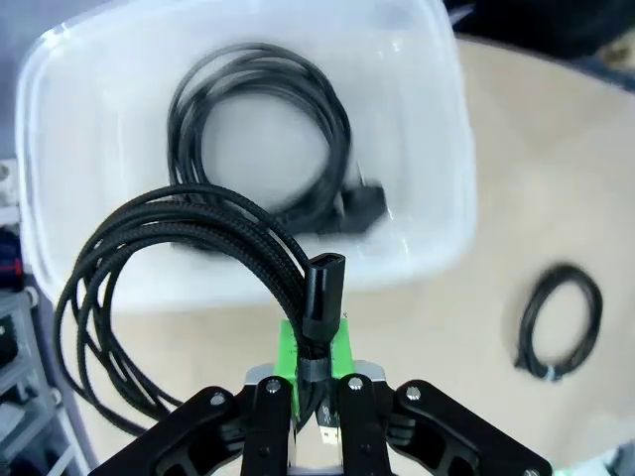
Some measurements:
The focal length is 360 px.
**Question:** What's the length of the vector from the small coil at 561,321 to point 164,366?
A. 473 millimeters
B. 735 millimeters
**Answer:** A

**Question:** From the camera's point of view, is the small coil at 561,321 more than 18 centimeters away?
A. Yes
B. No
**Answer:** A

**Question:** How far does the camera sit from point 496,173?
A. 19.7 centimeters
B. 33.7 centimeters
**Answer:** B

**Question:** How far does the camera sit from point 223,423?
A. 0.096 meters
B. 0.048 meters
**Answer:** A

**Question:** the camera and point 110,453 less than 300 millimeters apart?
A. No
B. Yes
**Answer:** A

